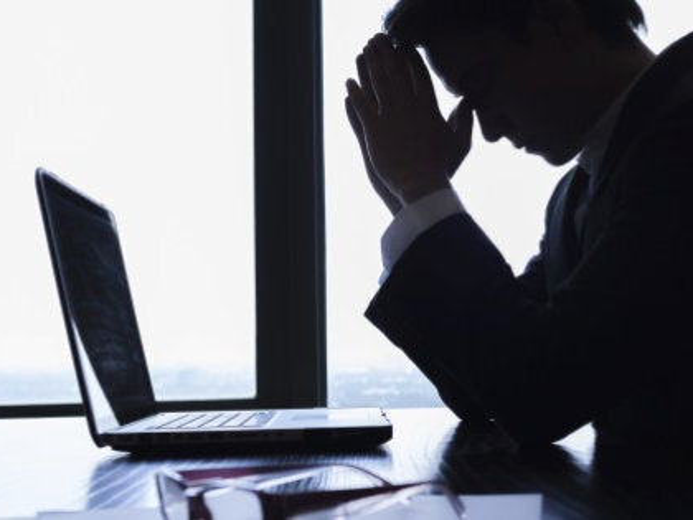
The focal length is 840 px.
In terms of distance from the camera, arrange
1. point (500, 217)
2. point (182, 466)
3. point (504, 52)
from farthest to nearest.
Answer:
point (500, 217) → point (504, 52) → point (182, 466)

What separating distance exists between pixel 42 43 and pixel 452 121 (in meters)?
1.32

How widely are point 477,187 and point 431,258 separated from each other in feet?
3.71

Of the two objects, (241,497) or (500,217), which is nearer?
(241,497)

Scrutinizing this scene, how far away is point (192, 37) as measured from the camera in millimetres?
2093

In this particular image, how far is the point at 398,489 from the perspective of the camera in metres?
0.43

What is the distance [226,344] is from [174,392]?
0.16 m

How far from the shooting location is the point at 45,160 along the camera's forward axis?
6.68 feet

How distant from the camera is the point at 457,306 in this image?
80cm

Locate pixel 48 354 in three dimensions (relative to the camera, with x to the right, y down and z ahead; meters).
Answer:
(-0.70, 0.22, 1.98)

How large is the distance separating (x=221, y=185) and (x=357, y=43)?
479mm

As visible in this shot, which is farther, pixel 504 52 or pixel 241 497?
pixel 504 52

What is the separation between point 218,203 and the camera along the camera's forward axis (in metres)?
2.02

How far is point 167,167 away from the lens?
2.04 m

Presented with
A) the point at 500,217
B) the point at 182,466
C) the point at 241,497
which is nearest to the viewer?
the point at 241,497

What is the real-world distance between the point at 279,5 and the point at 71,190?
1.18 meters

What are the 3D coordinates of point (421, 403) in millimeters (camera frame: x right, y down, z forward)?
(166, 317, 1849)

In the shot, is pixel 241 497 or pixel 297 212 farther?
pixel 297 212

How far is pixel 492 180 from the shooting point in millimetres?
1908

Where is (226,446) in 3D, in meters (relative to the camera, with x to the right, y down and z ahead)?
(-0.11, 0.18, 0.80)

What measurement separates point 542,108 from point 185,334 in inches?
45.4

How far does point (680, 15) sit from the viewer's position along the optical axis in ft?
6.60

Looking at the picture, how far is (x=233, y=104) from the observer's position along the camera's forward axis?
2036 mm
